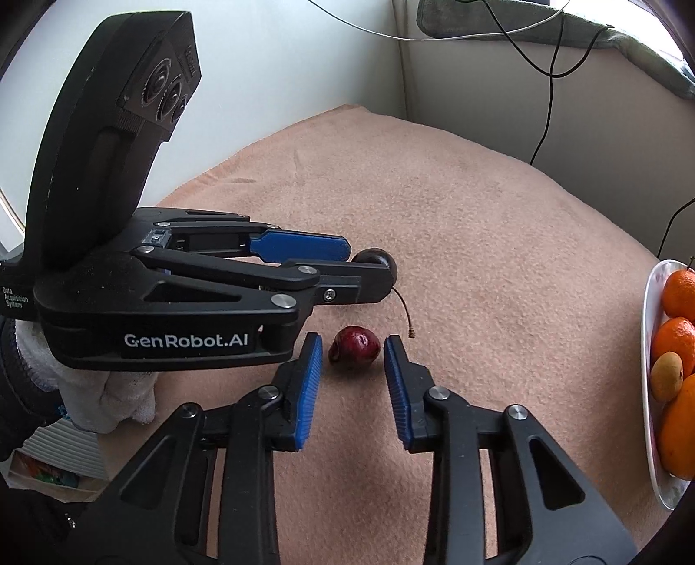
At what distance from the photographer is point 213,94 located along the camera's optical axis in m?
0.235

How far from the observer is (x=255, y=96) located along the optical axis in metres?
0.272

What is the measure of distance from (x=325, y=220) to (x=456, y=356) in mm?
134

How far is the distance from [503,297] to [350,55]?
402 millimetres

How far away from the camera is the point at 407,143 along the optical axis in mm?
256

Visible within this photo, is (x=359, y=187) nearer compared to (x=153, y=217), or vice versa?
(x=153, y=217)

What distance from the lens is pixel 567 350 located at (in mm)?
108

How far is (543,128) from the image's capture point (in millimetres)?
254

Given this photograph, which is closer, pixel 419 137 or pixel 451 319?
pixel 451 319

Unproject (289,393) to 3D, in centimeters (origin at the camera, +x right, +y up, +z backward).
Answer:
(-1.9, -3.8, -7.7)

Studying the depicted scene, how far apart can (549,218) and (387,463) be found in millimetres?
203

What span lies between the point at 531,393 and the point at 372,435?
0.082 m

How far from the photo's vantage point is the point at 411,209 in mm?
192

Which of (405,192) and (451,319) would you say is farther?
(405,192)

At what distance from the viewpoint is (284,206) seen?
0.221 meters

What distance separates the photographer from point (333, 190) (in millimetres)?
223

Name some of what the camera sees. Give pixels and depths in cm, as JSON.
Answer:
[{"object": "red cherry", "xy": [354, 343], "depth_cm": 11.9}, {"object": "white wall", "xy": [282, 65], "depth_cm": 26.6}]

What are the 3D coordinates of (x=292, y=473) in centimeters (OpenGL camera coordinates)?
(-2.7, -9.3, -9.8)
